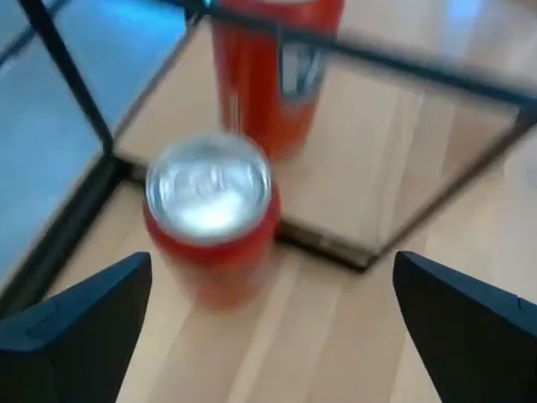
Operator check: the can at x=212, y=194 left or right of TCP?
left

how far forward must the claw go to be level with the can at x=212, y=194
53 millimeters

